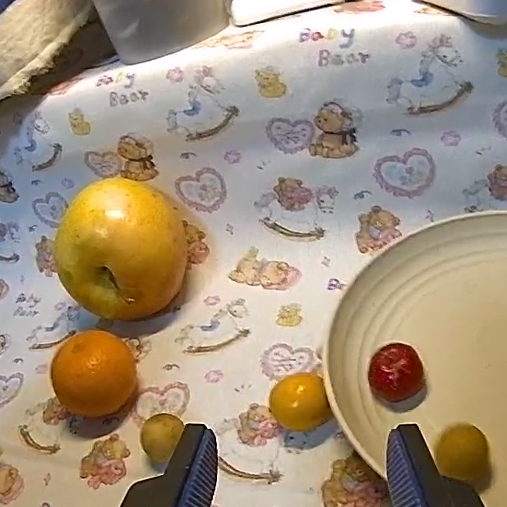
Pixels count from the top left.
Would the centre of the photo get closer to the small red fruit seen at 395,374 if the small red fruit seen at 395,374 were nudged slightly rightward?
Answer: No
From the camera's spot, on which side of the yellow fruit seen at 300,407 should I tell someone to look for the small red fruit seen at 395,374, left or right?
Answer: Right
